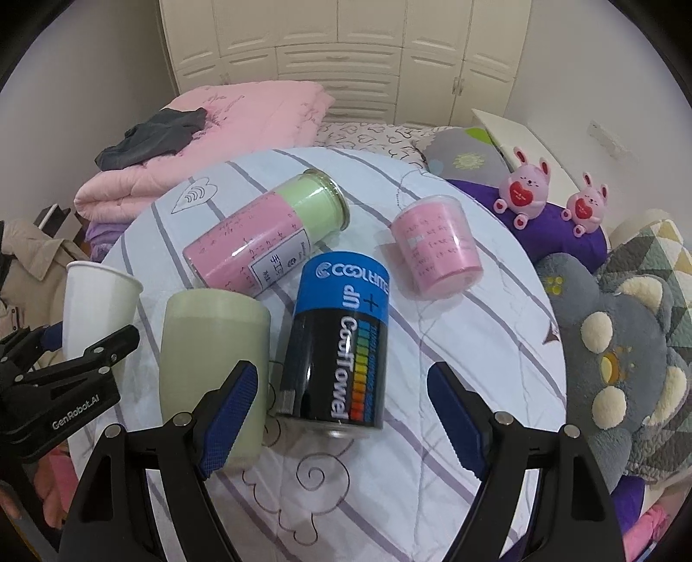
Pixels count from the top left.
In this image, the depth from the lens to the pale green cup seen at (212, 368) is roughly 0.13 m.
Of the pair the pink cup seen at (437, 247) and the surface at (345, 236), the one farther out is the surface at (345, 236).
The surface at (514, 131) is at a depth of 1.00 m.
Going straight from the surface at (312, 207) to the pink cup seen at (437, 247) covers 0.10 m.
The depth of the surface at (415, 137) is 1.15 m.
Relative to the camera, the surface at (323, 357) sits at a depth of 0.14 m.
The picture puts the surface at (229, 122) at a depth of 0.75 m.
